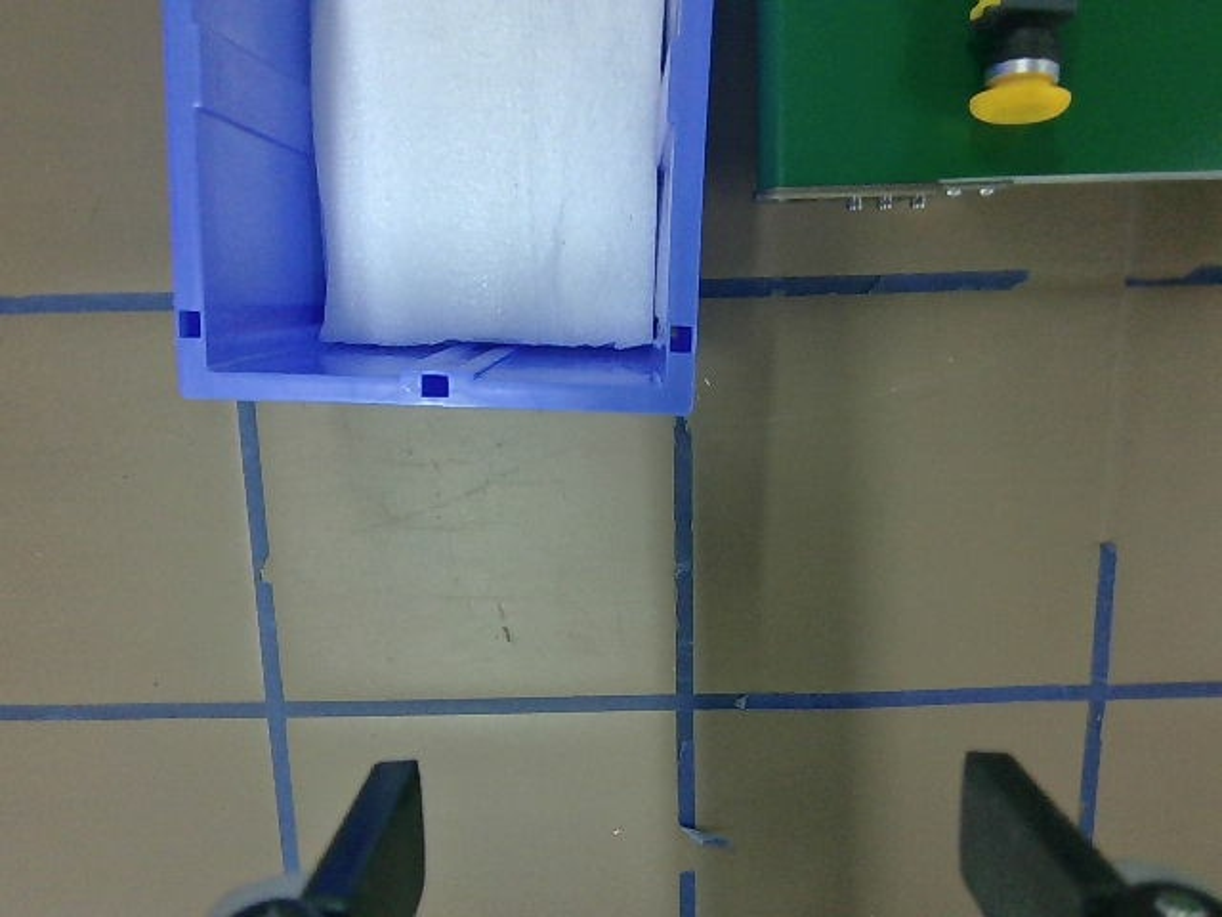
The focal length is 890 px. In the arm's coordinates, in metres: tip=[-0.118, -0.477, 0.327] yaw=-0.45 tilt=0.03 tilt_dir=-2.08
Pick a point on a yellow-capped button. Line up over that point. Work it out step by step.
Yellow-capped button: pixel (1020, 96)
Going straight down, the gripper lands at: (644, 478)
Gap right in the image: about 0.157 m
Gap up in the image: about 0.175 m
Image right, in the arm's axes = (cos(yaw), sin(yaw)) = (cos(-0.45), sin(-0.45)) = (0.900, -0.435)
Image up, in the arm's axes = (-sin(yaw), cos(yaw)) = (0.435, 0.900)
Move = gap right * image right + gap up * image up = 0.157 * (0.900, -0.435) + 0.175 * (0.435, 0.900) = (0.217, 0.089) m
New position = tip + move = (-0.118, -0.477) + (0.217, 0.089) = (0.099, -0.388) m
Distance to move = sqrt(0.217^2 + 0.089^2) = 0.235 m
Lined up before moving (within 0.02 m)? 0.235 >= 0.02, so no
